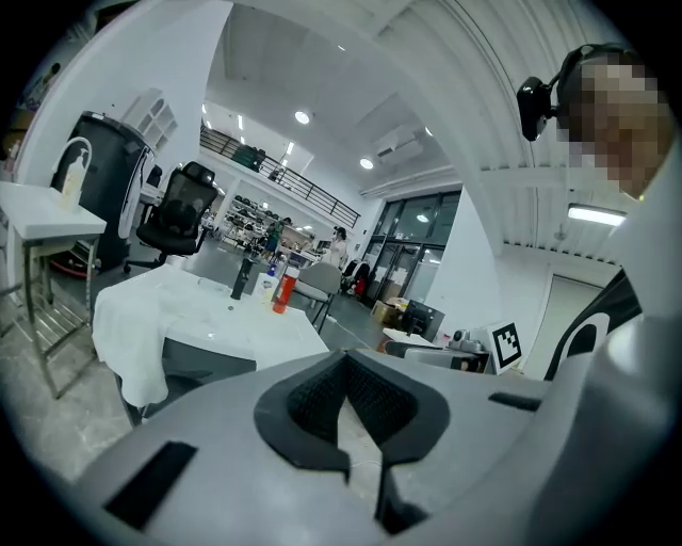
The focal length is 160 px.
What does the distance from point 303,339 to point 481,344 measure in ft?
1.82

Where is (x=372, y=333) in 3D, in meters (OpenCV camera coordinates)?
(0.535, 1.141, 2.765)

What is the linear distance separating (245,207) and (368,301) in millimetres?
5746

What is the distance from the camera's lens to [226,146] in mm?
4286

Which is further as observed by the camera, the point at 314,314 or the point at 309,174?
the point at 309,174

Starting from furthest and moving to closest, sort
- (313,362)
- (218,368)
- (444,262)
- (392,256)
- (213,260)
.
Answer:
1. (392,256)
2. (444,262)
3. (213,260)
4. (218,368)
5. (313,362)

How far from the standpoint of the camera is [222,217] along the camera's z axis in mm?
4796

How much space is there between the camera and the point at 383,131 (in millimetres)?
4361

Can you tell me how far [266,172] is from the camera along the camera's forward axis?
17.744 ft

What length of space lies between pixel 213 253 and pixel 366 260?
5176 millimetres

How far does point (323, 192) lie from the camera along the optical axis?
21.343 ft

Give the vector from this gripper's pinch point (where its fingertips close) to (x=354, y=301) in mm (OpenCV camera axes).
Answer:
(382, 999, 5234)

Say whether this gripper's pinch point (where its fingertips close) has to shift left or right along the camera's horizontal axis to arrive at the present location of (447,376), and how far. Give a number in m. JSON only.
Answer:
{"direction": "right", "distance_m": 0.041}

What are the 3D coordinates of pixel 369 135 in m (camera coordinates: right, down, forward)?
(0.949, -4.810, 4.750)

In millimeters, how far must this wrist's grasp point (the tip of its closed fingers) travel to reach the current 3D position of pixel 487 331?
206

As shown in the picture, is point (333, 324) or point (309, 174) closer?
point (333, 324)

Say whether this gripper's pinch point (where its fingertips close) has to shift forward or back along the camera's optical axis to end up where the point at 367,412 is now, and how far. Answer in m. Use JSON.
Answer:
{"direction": "back", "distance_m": 0.034}

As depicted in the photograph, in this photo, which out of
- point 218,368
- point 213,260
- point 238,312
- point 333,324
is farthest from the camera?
point 213,260

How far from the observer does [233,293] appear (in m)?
0.60

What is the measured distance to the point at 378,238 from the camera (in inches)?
250.06

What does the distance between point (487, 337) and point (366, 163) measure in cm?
678.2

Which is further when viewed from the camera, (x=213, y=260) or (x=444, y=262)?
(x=444, y=262)

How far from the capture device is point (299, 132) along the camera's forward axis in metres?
5.10

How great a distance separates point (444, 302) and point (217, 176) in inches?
319.24

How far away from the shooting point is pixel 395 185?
19.011 ft

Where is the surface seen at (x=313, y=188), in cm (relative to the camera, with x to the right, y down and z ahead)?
(-122.6, -347.8, 634.9)

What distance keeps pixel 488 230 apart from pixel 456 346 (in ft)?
9.96
